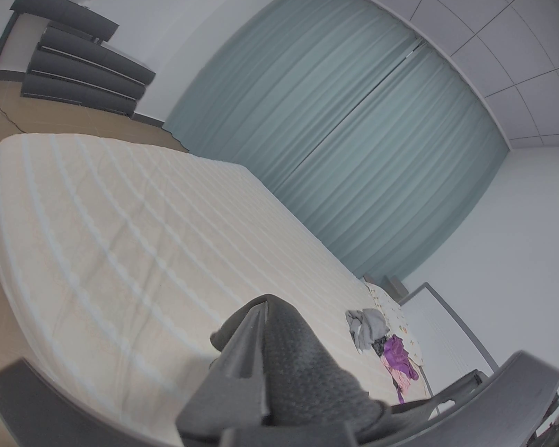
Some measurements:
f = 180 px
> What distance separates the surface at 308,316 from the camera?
0.52 metres.
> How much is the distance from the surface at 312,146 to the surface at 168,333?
1.69 metres.
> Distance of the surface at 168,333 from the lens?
0.22 metres.
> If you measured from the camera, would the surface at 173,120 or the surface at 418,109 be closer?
The surface at 418,109.
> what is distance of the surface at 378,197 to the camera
1.58 metres.
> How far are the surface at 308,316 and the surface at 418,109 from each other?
2.05 metres.
